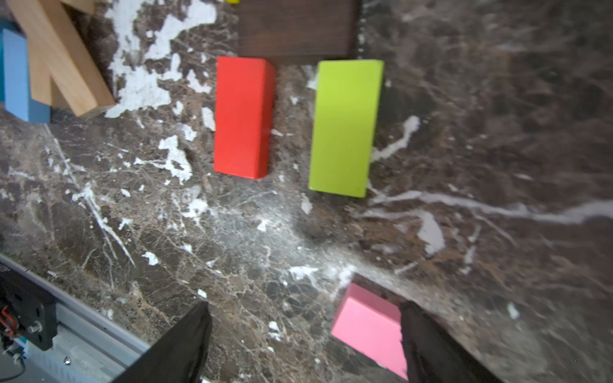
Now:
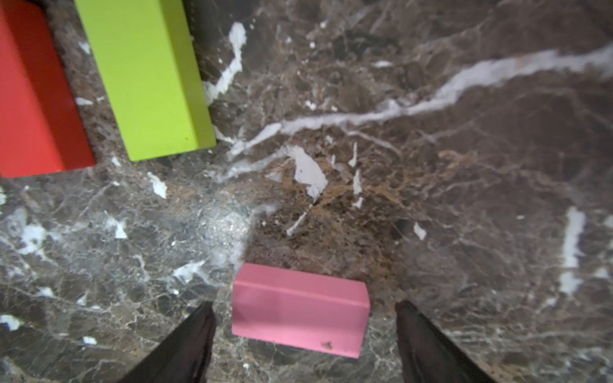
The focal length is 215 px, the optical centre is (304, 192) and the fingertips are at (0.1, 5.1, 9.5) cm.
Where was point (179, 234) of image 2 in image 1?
[307, 243]
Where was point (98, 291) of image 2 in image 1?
[225, 261]
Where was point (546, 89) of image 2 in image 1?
out of view
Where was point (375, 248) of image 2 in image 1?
[467, 310]
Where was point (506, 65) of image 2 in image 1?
out of view
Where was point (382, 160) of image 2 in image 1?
[498, 245]
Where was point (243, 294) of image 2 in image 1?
[350, 308]
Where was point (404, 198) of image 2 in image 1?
[507, 280]
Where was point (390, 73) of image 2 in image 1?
[528, 185]
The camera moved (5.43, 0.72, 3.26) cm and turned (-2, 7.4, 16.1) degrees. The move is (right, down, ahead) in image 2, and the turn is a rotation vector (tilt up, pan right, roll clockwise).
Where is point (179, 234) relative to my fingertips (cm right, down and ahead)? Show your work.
Match in image 1: (307, 243)
Lens distortion: small
Corrected for the turn = (307, 243) rotated by (2, -7.4, -16.1) degrees = (293, 236)
Disparity in x = 293 - 179 = 114 px
Pixels from centre = 293 - 304 = -11 px
Depth = (focal length · move right - pixels from centre · move ahead) / disparity = (215 · 5.43 - (-11) · 3.26) / 114 = (1167.45 - (-35.86)) / 114 = 1203.31 / 114 = 10.6 cm
Right of the camera = (x - centre x) · depth / focal length = (179 - 304) · 10.6 / 215 = -6.2 cm
Down from the camera = (y - centre y) · depth / focal length = (234 - 192) · 10.6 / 215 = 2.1 cm
From the fingertips = (right, down, depth) - fingertips = (-6.2, 2.1, 10.6) - (0.1, 5.1, 9.5) = (-6.3, -3.0, 1.1) cm
Between the fingers? no
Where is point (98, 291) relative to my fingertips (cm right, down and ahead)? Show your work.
Match in image 1: (225, 261)
Lens distortion: small
Corrected for the turn = (225, 261) rotated by (2, -7.4, -16.1) degrees = (216, 280)
Disparity in x = 216 - 98 = 118 px
Pixels from centre = 216 - 304 = -88 px
Depth = (focal length · move right - pixels from centre · move ahead) / disparity = (215 · 5.43 - (-88) · 3.26) / 118 = (1167.45 - (-286.88)) / 118 = 1454.33 / 118 = 12.3 cm
Right of the camera ≈ -11.8 cm
Down from the camera ≈ 5.3 cm
From the fingertips = (right, down, depth) - fingertips = (-11.8, 5.3, 12.3) - (0.1, 5.1, 9.5) = (-11.9, 0.2, 2.8) cm
Between the fingers? no
